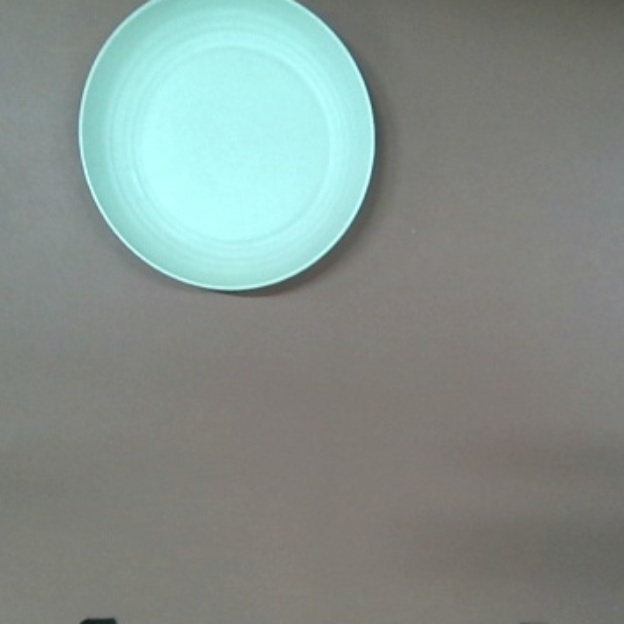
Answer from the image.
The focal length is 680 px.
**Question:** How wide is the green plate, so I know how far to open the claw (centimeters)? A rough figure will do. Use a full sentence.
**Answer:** The physical width of the green plate comes out to 23 centimeters.

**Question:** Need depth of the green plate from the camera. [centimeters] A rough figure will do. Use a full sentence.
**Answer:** The range from the camera to the green plate is 53 centimeters.

